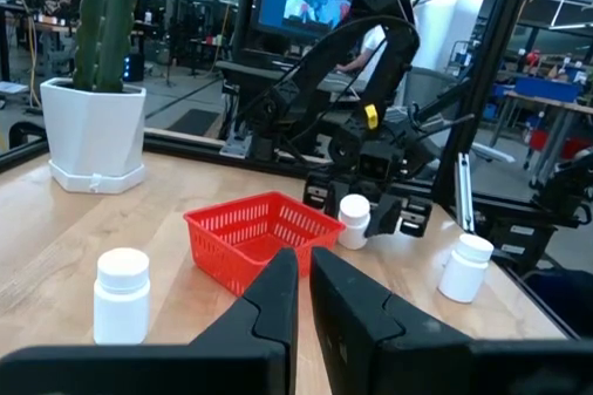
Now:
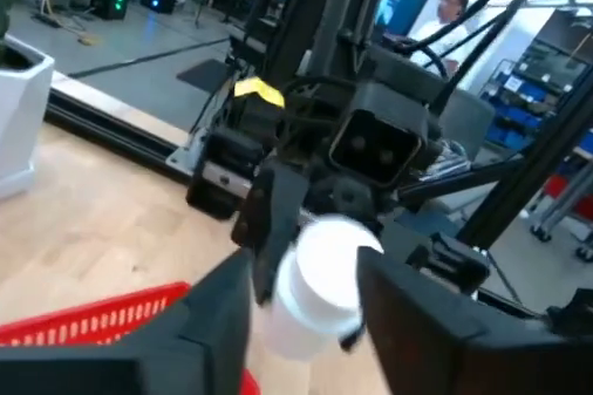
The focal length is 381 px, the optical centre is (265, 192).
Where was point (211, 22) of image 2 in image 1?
[181, 79]
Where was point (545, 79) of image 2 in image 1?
hidden
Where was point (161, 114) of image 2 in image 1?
hidden
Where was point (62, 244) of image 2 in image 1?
[182, 203]
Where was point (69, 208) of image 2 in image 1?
[173, 187]
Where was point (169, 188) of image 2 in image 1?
[227, 169]
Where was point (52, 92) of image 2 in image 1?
hidden
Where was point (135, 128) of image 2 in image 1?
[187, 140]
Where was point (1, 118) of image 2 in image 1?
[132, 125]
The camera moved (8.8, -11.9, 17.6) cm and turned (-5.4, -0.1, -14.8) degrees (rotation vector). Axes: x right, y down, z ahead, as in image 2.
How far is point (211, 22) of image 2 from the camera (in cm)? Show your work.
Same point in image 1: (181, 79)
Lens distortion: small
Without the rotation = (181, 79) rotated by (5.4, 0.1, 14.8) degrees = (216, 21)
Parallax in x = 216 - 211 = 5 px, too small to triangulate
Depth by eye ≈ 577.0 cm
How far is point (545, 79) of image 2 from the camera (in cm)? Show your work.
Same point in image 1: hidden, so can't triangulate
Depth by eye ≈ 473.5 cm
